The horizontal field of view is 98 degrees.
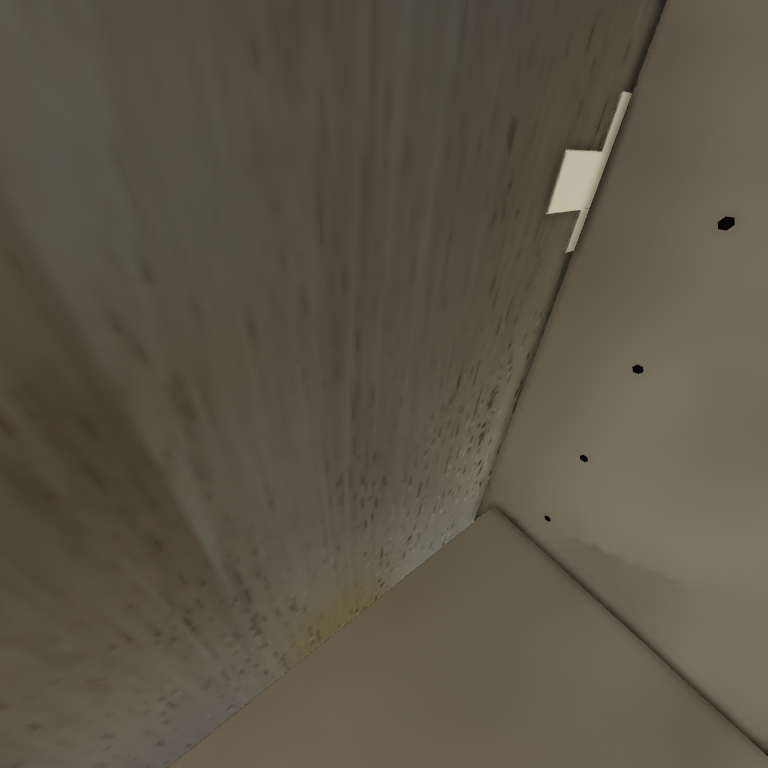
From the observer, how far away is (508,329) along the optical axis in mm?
170

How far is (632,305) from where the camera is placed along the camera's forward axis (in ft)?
0.50

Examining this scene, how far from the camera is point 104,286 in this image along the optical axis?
6.5 centimetres

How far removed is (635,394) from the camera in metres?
0.16

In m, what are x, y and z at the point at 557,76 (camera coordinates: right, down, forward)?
(0.056, -0.098, 0.106)

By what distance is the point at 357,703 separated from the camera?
0.18 m

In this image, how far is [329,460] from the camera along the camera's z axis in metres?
0.14

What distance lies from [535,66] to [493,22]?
0.02 metres

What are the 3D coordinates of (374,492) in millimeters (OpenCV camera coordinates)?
(-5, 56, 172)

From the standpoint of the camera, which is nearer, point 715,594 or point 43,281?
point 43,281

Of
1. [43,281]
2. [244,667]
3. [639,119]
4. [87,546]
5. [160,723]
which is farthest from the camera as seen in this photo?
[244,667]

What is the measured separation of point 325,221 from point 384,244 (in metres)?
0.02

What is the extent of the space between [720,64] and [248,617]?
286mm

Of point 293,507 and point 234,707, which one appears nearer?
point 293,507

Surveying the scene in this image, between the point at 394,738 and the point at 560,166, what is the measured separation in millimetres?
273

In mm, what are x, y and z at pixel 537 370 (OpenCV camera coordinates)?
(94, -8, 203)

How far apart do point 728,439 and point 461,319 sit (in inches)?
4.88

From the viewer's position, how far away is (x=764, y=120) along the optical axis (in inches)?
4.19

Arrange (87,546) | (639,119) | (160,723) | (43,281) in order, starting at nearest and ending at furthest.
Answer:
(43,281) → (87,546) → (639,119) → (160,723)

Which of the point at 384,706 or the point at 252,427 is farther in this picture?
the point at 384,706

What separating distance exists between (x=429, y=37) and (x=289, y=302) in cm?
7.0

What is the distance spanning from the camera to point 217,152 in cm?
6.5

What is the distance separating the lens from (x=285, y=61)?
6.4cm
